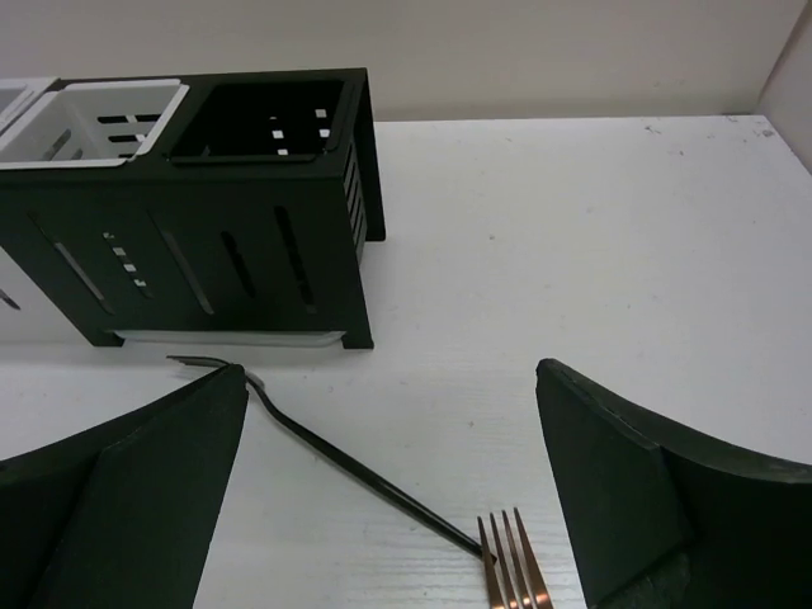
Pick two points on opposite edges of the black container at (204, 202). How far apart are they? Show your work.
Real size: about 15.2 cm
Edges: (192, 75), (192, 330)
Size in the image = 330 - 75 = 255 px
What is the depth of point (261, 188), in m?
0.23
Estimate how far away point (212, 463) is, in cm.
12.2
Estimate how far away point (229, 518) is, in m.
0.25
